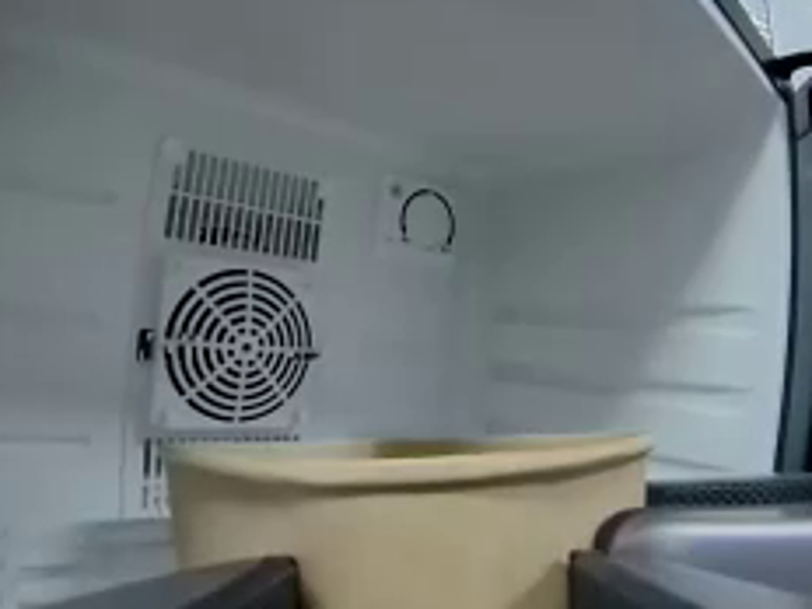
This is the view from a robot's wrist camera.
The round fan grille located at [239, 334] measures 3 in across.
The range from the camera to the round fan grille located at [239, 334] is 10 in.
